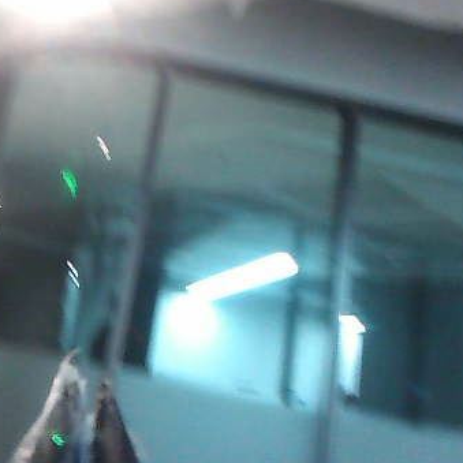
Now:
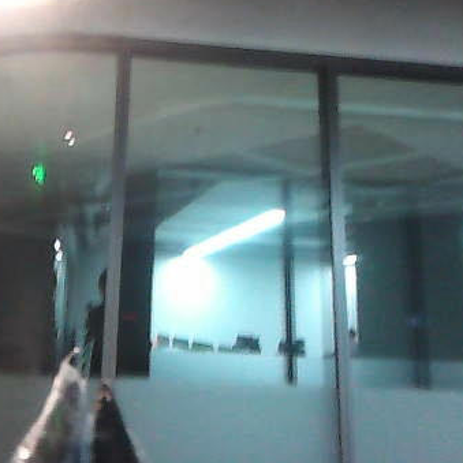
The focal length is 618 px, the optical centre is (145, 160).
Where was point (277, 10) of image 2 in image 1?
[311, 47]
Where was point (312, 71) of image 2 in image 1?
[337, 113]
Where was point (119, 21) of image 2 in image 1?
[166, 38]
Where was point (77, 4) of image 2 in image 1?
[130, 18]
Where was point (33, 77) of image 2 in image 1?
[81, 79]
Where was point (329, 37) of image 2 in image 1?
[356, 78]
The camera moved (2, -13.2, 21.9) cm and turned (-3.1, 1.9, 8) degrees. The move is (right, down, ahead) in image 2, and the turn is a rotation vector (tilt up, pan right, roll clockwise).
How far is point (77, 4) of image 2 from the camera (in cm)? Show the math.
Match in image 1: (130, 18)
Lens distortion: small
Corrected for the turn = (130, 18) rotated by (3.1, -1.9, -8) degrees = (87, -13)
Parallax in y = -13 - 4 = -17 px
Pixels from centre = -13 - 160 = -173 px
Depth = (focal length × move down - pixels from centre × move ahead) / parallax = (618 × (-13.2) - (-173) × 21.9) / (-17) = (-8157.6 - (-3788.7)) / (-17) = -4368.9 / (-17) = 257.0 cm
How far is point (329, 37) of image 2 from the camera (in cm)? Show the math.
Match in image 1: (356, 78)
Lens distortion: small
Corrected for the turn = (356, 78) rotated by (3.1, -1.9, -8) degrees = (320, 18)
Parallax in y = 18 - 37 = -19 px
Pixels from centre = 18 - 160 = -142 px
Depth = (focal length × move down - pixels from centre × move ahead) / parallax = (618 × (-13.2) - (-142) × 21.9) / (-19) = (-8157.6 - (-3109.8)) / (-19) = -5047.8 / (-19) = 265.7 cm
